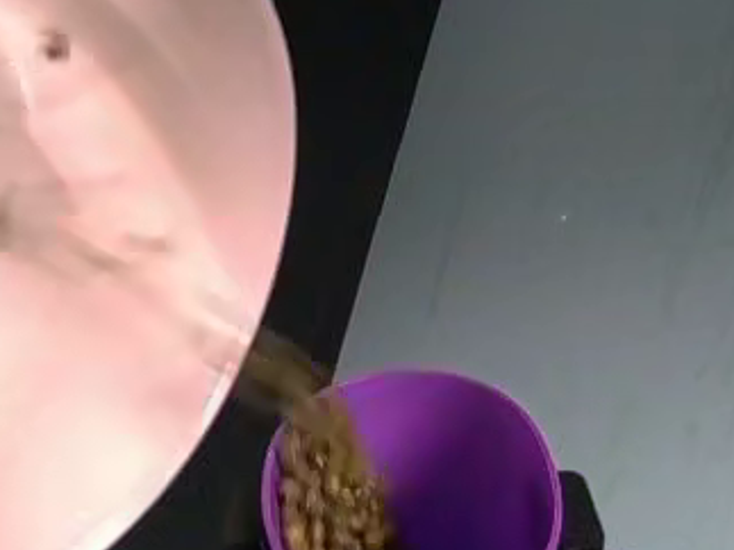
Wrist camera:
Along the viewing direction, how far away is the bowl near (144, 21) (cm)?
19.1 cm.
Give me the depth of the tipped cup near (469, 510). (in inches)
6.8 in.
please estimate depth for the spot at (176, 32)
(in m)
0.192 m.
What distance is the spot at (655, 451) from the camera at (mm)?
701 mm.
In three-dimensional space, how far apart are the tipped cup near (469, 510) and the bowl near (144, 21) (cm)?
12.2 cm.
